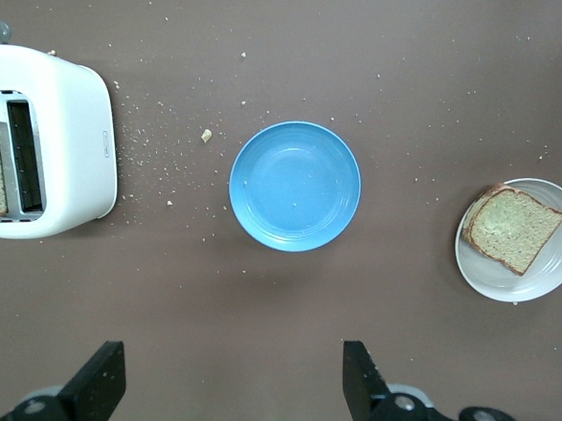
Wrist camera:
1. To bring the toaster and the gripper together by moving only the gripper, which way should it go in the camera view: left or right?
left
2. Swinging the camera right or left: which one points it more away from the toaster?
right
